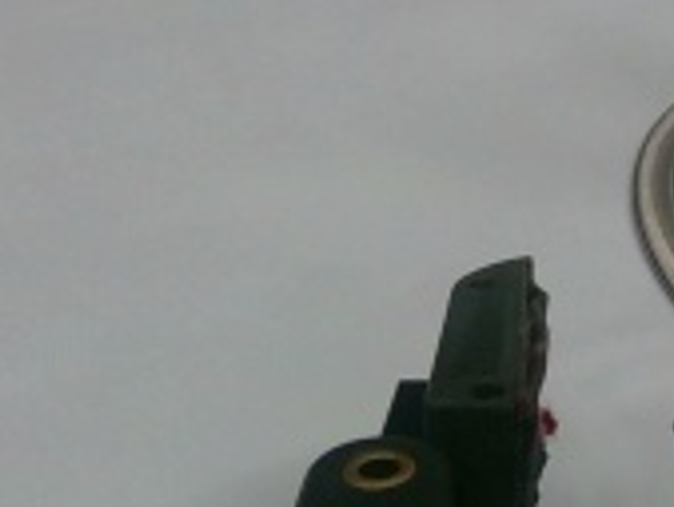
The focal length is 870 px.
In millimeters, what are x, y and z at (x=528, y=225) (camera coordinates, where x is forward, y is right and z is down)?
(187, 42, -6)

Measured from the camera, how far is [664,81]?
227mm

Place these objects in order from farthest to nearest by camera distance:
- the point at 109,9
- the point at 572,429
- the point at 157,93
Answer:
the point at 109,9 > the point at 157,93 > the point at 572,429

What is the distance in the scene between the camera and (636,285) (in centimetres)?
17.0

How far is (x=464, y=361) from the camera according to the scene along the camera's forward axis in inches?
3.21

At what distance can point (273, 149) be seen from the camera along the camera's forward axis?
215 millimetres

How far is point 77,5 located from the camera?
27.4 centimetres

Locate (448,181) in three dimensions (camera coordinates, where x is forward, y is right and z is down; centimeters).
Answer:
(20.0, 2.6, -1.6)

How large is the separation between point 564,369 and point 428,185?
6.1 centimetres

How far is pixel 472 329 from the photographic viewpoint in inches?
3.44

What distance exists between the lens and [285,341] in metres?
0.167

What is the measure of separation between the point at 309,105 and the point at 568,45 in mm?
77

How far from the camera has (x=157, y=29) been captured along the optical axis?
0.261 metres

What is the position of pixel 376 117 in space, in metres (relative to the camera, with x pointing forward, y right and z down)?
(0.223, 0.011, -0.034)

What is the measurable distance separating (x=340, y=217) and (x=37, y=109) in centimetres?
8.6

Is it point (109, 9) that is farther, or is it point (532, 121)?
point (109, 9)

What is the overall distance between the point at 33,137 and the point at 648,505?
16.4 cm

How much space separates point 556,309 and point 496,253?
20mm

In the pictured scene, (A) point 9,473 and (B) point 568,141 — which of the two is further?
(B) point 568,141

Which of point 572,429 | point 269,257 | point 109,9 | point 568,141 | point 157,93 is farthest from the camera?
point 109,9

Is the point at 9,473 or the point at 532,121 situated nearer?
the point at 9,473

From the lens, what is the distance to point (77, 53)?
0.830 ft
